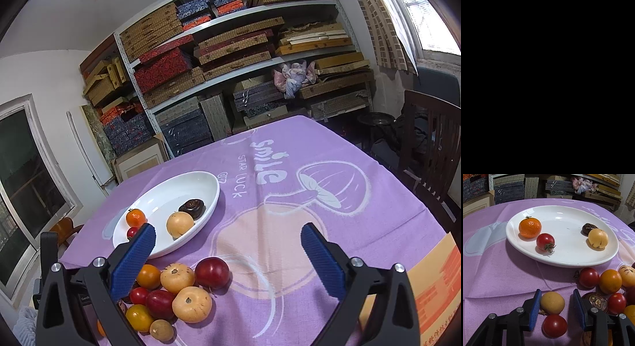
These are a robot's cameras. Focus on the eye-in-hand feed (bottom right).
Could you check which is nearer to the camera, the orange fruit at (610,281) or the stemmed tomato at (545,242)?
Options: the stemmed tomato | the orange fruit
the orange fruit
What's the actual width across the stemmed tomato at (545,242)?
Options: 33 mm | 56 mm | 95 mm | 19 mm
33 mm
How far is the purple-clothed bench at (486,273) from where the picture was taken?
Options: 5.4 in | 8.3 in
5.4 in
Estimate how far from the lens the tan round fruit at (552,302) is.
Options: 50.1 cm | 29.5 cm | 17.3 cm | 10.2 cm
10.2 cm
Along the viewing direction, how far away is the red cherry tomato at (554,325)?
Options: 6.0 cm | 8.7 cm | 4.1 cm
8.7 cm
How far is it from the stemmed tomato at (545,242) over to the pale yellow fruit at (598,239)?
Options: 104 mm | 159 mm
104 mm
